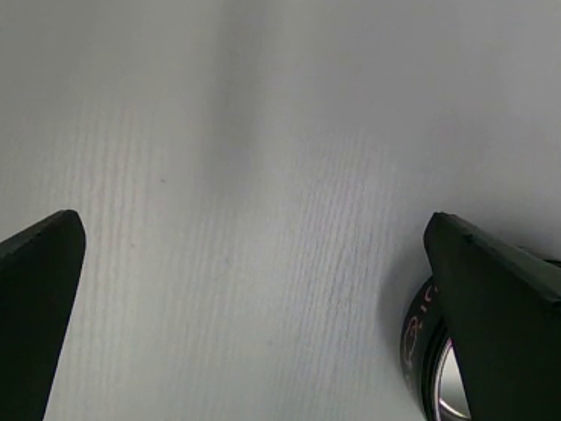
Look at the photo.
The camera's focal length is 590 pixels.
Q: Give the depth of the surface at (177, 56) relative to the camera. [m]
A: 0.312 m
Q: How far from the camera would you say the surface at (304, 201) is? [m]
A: 0.331 m
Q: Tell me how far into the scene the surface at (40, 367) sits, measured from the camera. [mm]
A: 122 mm
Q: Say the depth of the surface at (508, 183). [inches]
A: 13.4 in
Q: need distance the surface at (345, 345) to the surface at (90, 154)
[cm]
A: 17.8 cm
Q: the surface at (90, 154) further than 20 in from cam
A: no
